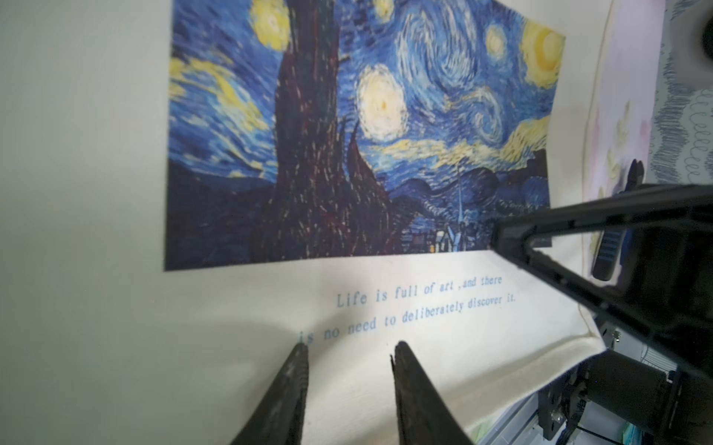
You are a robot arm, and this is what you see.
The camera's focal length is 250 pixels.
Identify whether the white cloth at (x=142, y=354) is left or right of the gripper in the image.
left
